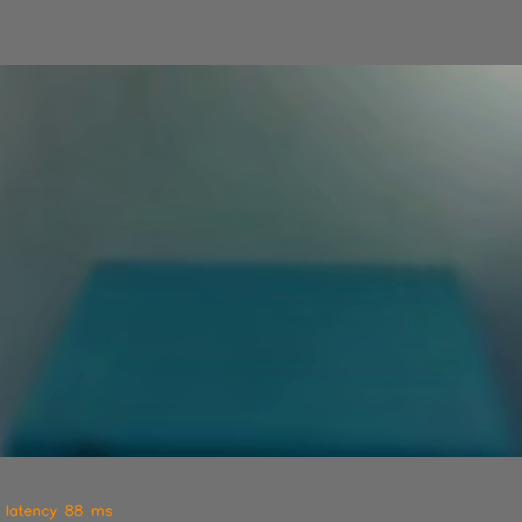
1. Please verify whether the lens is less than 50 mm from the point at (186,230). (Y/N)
N
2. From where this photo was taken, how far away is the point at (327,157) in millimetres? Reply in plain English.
The z-distance from the camera to the point at (327,157) is 117 mm.
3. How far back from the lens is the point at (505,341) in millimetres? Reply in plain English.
The distance from the camera to the point at (505,341) comes out to 126 mm.
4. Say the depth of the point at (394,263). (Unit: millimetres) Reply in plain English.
The distance between the lens and the point at (394,263) is 122 mm.
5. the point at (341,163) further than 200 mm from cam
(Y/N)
N
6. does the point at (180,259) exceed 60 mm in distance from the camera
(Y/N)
Y
